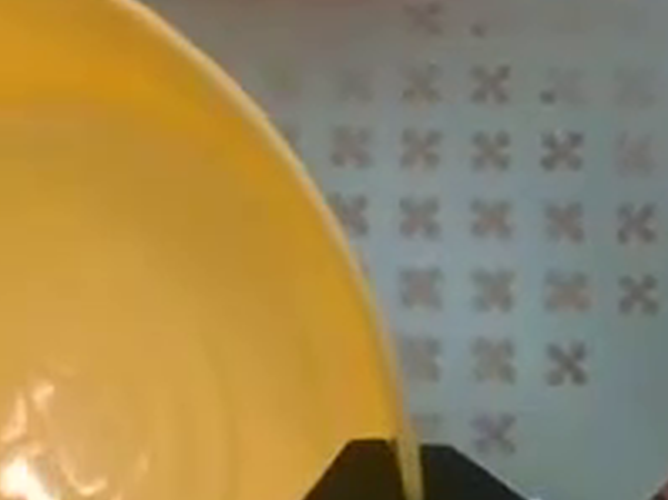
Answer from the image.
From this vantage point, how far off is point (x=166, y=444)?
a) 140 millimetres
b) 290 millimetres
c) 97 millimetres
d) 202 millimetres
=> a
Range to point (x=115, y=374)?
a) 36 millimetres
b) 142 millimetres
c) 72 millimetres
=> b
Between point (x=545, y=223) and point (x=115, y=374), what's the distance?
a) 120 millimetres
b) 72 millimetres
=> b
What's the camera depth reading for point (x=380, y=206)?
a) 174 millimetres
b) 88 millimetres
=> a
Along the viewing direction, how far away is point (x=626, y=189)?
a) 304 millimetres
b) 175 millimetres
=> b
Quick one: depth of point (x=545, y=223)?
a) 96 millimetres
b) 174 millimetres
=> b
